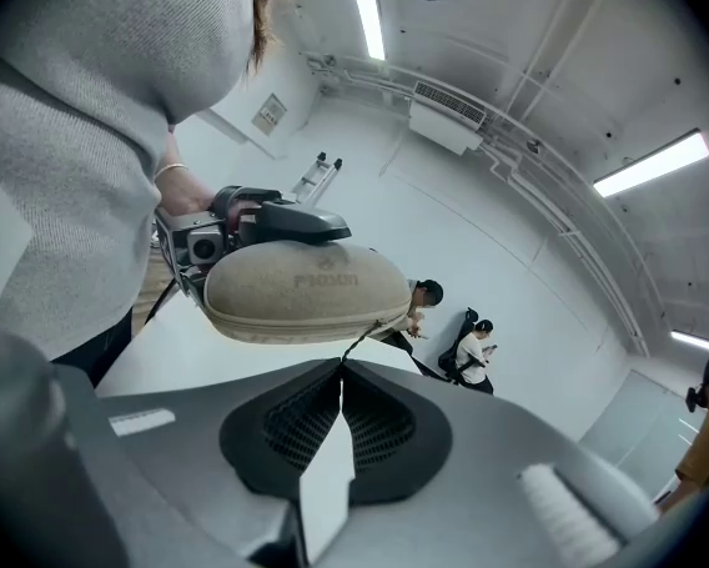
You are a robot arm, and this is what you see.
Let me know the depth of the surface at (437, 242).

2.31 m

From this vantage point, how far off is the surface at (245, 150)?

2.13 m

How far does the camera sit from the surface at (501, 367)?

2.23 m

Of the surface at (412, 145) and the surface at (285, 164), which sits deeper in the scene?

the surface at (285, 164)

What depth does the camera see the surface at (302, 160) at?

2.58 m

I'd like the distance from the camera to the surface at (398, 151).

2.29 m

